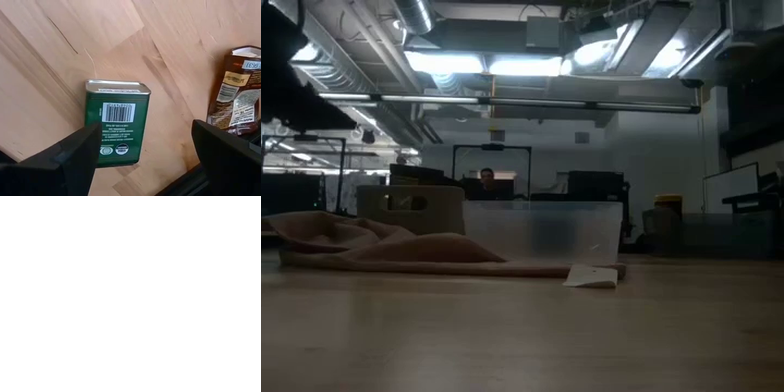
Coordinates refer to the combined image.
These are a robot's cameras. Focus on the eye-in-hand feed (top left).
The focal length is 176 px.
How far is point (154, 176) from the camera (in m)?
0.236
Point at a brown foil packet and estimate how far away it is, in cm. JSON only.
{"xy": [238, 90], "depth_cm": 19.9}
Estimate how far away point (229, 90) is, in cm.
20.2
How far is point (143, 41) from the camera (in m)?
0.172
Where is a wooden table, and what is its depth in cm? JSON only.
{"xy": [42, 49], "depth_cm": 15.5}
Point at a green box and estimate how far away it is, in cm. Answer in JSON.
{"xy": [116, 129], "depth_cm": 16.2}
